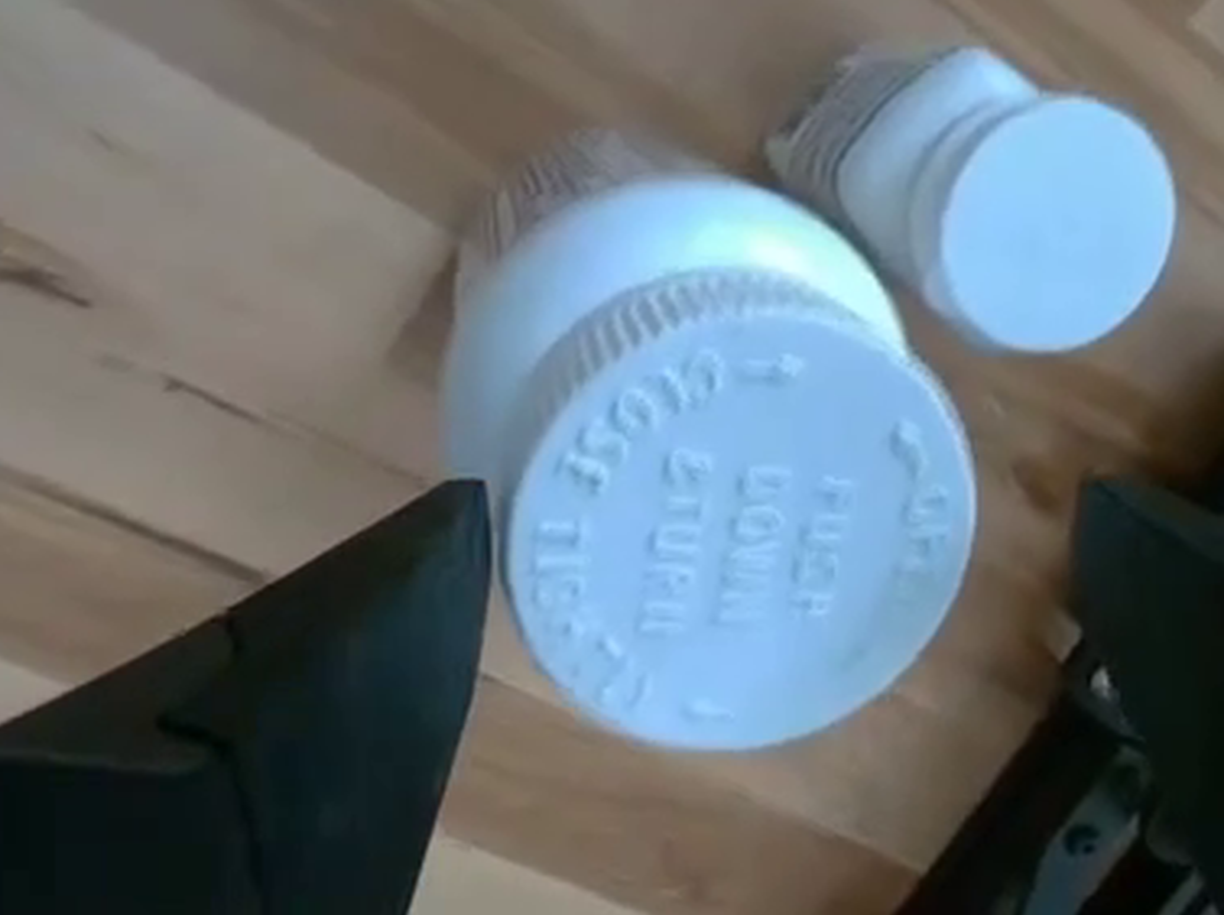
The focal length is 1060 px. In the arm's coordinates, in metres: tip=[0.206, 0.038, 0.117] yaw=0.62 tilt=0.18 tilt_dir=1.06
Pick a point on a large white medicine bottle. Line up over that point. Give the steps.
Large white medicine bottle: at (712, 485)
Going straight down, the gripper lands at: (803, 517)
Error right in the picture ≈ -0.010 m
Error up in the picture ≈ 0.005 m
Picture right, in the arm's axes = (cos(yaw), sin(yaw)) = (cos(0.62), sin(0.62)) = (0.814, 0.581)
Picture up, in the arm's axes = (-sin(yaw), cos(yaw)) = (-0.581, 0.814)
Move = error right × picture right + error up × picture up = -0.010 × (0.814, 0.581) + 0.005 × (-0.581, 0.814) = (-0.011, -0.002) m
Goal = tip + move = (0.206, 0.038) + (-0.011, -0.002) = (0.195, 0.036) m
Length of the move = √((-0.011)² + (-0.002)²) = 0.011 m
Lined up before the move (within 0.02 m)? 0.011 < 0.02, so yes
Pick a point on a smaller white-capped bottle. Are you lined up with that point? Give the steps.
Smaller white-capped bottle: at (1004, 193)
Going straight down, the gripper lands at: (803, 517)
Error right in the picture ≈ 0.043 m
Error up in the picture ≈ 0.024 m
Picture right, in the arm's axes = (cos(yaw), sin(yaw)) = (cos(0.62), sin(0.62)) = (0.814, 0.581)
Picture up, in the arm's axes = (-sin(yaw), cos(yaw)) = (-0.581, 0.814)
Move = error right × picture right + error up × picture up = 0.043 × (0.814, 0.581) + 0.024 × (-0.581, 0.814) = (0.021, 0.045) m
Goal = tip + move = (0.206, 0.038) + (0.021, 0.045) = (0.227, 0.083) m
Length of the move = √(0.021² + 0.045²) = 0.050 m
Lined up (within 0.02 m)? 0.050 ≥ 0.02, so no
